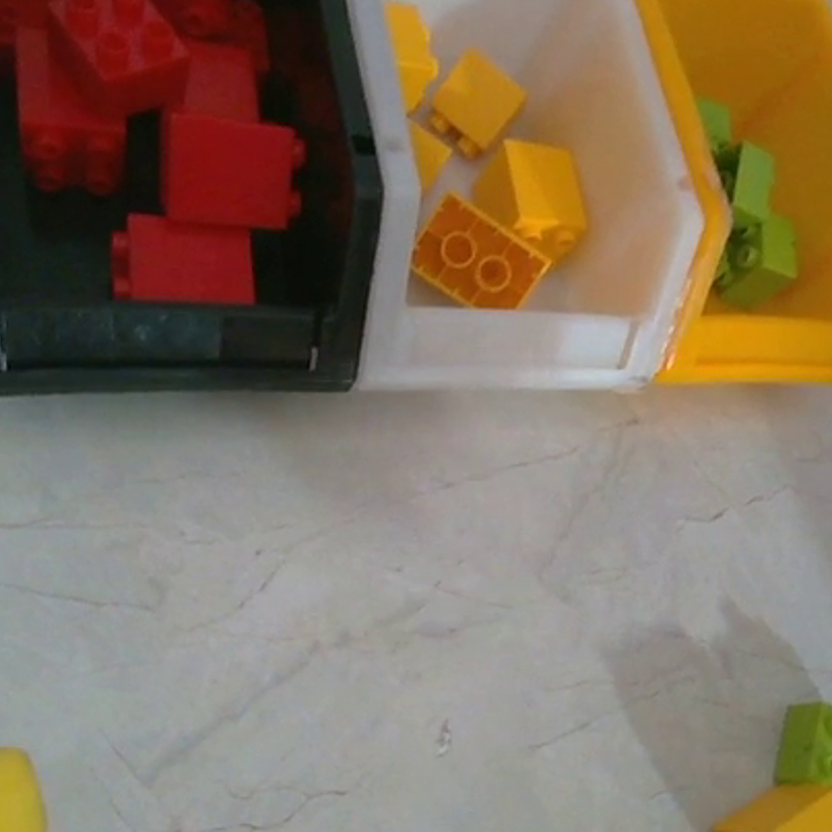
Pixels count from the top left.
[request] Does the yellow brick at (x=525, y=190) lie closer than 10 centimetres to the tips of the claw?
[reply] No
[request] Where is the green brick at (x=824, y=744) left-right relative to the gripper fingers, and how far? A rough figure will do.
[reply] Right: 15 centimetres
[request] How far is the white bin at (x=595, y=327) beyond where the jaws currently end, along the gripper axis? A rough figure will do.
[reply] Around 23 centimetres
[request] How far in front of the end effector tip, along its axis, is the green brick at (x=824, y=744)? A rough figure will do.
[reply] Around 17 centimetres
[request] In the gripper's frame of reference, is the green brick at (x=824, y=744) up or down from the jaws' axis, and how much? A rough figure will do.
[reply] Down: 15 centimetres
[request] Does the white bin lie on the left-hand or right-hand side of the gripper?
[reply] Right
